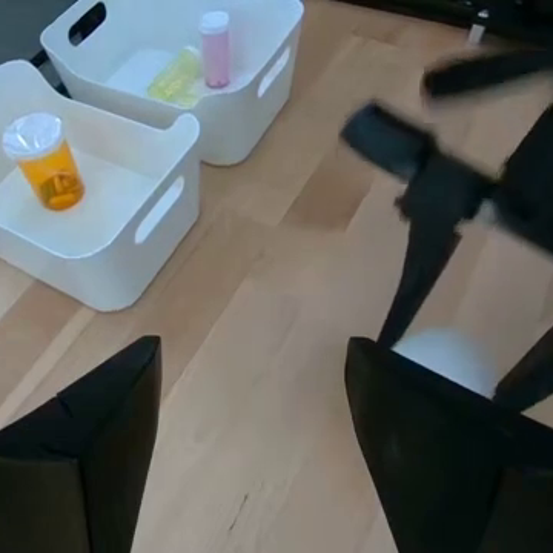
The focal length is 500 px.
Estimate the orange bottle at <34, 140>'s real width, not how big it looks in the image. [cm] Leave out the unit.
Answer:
4
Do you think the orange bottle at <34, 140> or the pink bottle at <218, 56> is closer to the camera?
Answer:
orange bottle
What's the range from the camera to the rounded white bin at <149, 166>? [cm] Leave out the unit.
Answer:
41
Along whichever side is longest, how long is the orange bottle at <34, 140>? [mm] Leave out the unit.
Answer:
77
